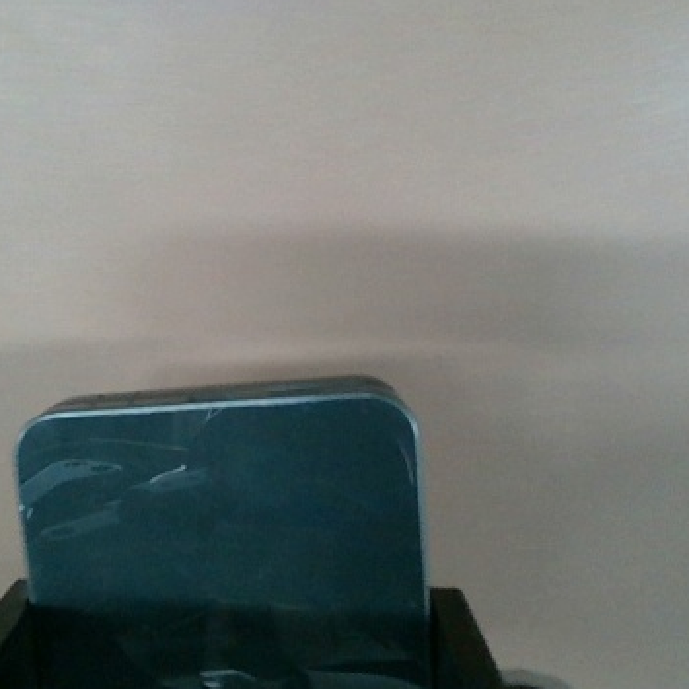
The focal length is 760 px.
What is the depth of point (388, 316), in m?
0.212
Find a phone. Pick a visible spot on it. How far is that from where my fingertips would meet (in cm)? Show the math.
Where the fingertips would meet: pixel (245, 614), depth ≈ 16.4 cm
Phone: pixel (226, 532), depth ≈ 13.8 cm
Ahead = object depth - fingertip depth = 13.8 - 16.4 = -2.6 cm
Right of the fingertips ≈ -0.2 cm
Down from the fingertips ≈ -2.4 cm
Straight-line distance = sqrt(ahead^2 + right^2 + down^2) = sqrt((-2.6)^2 + (-0.2)^2 + (-2.4)^2) = 3.5 cm
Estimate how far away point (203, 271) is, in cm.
20.7
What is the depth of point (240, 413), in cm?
13.5
